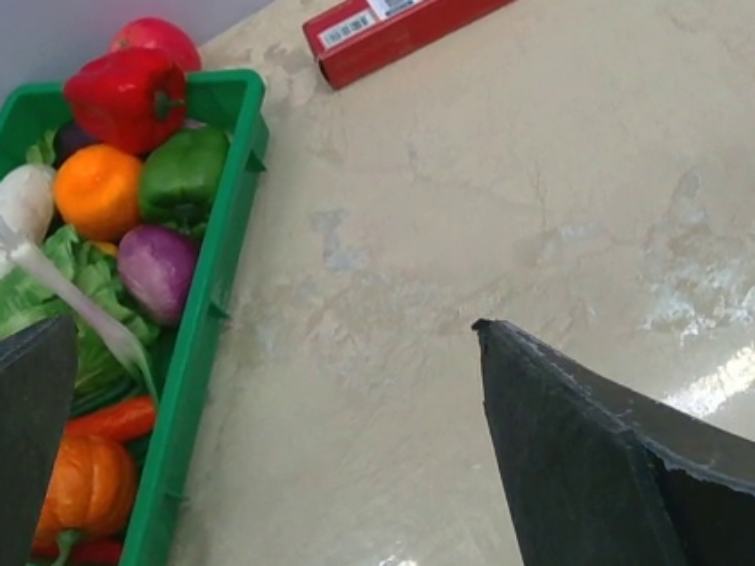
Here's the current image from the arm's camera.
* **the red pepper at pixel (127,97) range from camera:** 50 cm
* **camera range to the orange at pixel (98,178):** 53 cm
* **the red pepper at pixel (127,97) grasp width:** 9 cm
